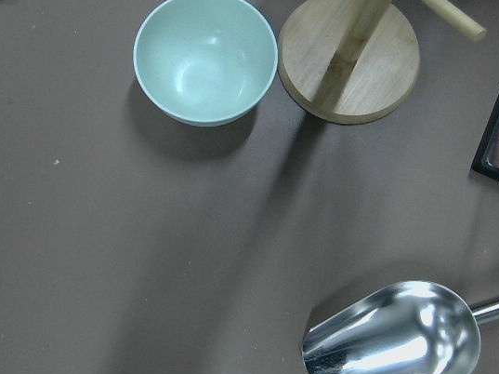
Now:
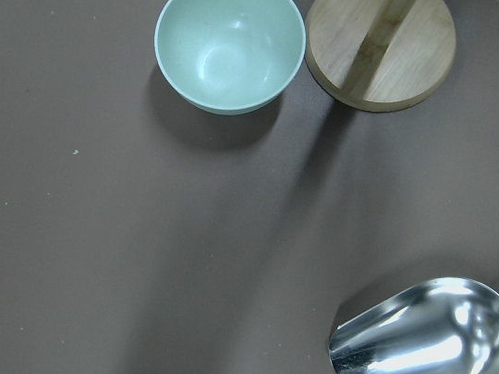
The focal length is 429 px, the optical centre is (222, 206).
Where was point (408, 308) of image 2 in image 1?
[377, 310]
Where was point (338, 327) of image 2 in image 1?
[311, 330]
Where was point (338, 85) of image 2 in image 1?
[310, 98]
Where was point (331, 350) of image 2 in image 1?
[304, 352]
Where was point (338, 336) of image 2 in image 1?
[311, 338]
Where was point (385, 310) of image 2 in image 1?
[355, 312]
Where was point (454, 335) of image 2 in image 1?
[420, 336]
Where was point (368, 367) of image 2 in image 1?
[339, 367]
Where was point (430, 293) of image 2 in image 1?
[398, 296]
